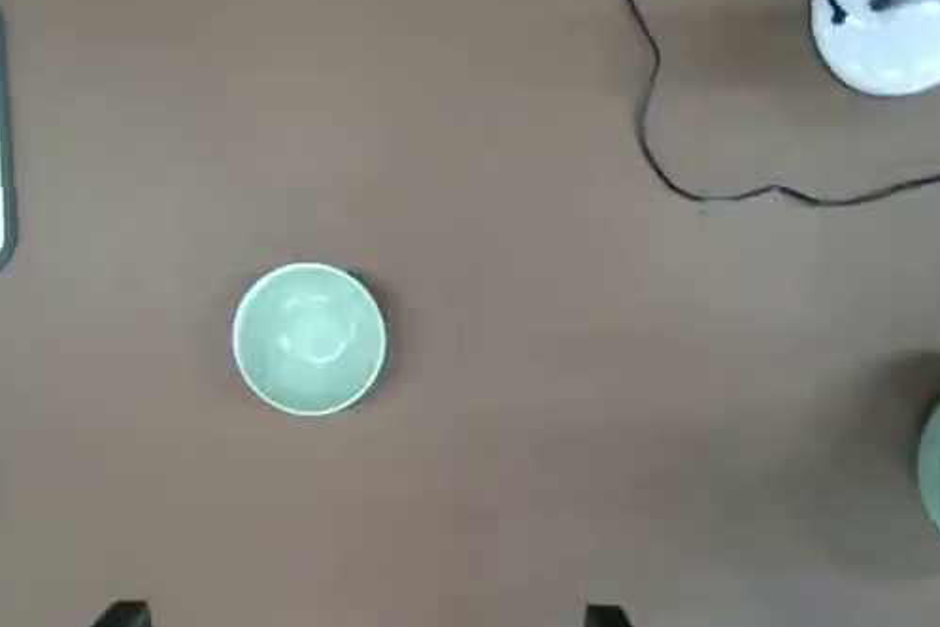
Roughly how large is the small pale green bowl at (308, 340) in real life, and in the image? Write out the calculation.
Actual span ≈ 12.5 cm
Edges: (309, 263), (309, 416)
Span in the image = 416 − 263 = 153 px
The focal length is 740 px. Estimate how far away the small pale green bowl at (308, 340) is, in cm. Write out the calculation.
Depth = focal length × actual span / span in the image = 740 × 12.5 / 153 = 60.5 cm
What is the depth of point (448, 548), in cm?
65.7
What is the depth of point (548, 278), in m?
0.623
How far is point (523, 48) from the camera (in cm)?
59.9
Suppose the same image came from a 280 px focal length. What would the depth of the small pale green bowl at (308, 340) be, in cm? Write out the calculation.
Depth = focal length × actual span / span in the image = 280 × 12.5 / 153 = 22.9 cm
